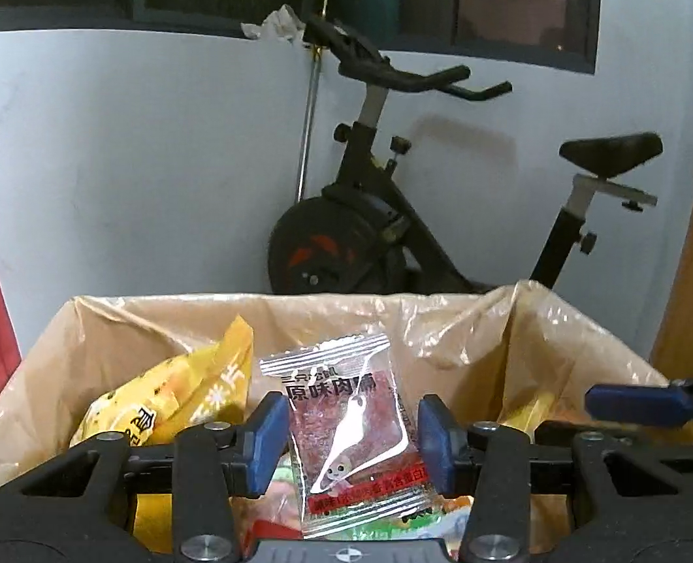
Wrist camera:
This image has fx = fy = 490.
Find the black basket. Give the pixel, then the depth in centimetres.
No black basket in view, so I can't say.
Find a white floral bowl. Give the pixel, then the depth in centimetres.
I can't tell, because I don't see any white floral bowl.
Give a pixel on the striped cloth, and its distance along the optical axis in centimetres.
I can't spot any striped cloth.
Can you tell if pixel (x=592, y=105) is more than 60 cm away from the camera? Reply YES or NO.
YES
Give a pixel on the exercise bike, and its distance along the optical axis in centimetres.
(x=400, y=212), 126 cm
